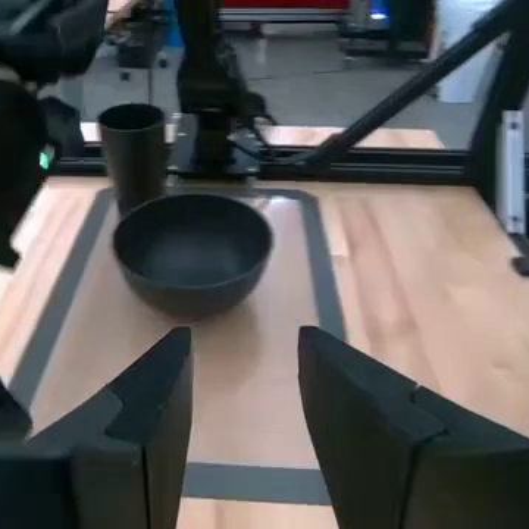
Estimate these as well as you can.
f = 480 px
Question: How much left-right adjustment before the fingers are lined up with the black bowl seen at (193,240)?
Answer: Around 2.5 cm left.

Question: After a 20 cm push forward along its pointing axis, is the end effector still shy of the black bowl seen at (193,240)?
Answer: Yes.

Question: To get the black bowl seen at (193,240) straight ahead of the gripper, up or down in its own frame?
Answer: It's down in the gripper's frame.

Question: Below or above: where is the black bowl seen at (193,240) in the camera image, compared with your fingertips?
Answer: The black bowl seen at (193,240) appears above the fingertips in the camera image.

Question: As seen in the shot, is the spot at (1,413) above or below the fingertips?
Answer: In the shot, the spot at (1,413) is below the fingertips.

